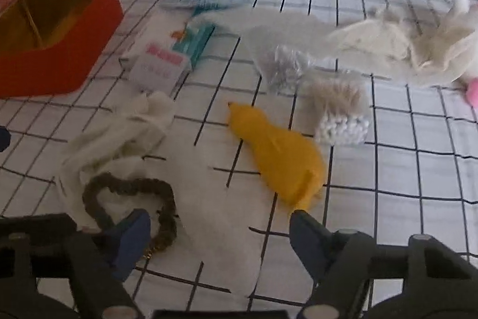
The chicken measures four centimetres across.
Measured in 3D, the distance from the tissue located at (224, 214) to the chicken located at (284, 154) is six centimetres.
